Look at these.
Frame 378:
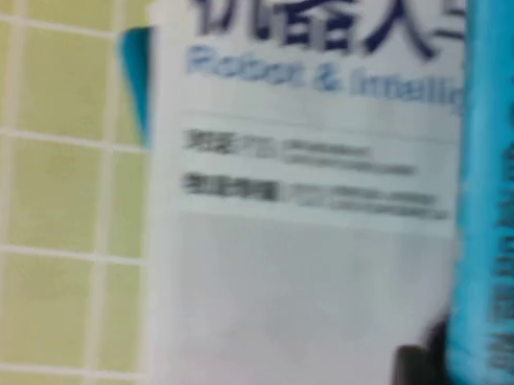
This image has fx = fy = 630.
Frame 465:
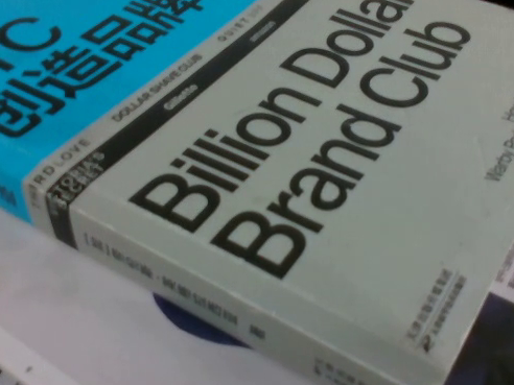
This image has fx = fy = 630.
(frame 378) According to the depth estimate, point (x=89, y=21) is 28.6 cm from the camera.
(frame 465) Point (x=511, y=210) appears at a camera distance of 17.2 cm.
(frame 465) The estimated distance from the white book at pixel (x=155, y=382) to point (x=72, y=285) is 4.0 cm.
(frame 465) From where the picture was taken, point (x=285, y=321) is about 14.9 cm away.
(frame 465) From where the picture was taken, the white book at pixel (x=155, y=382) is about 15.9 cm away.
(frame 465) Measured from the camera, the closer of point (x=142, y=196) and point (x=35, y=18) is point (x=142, y=196).
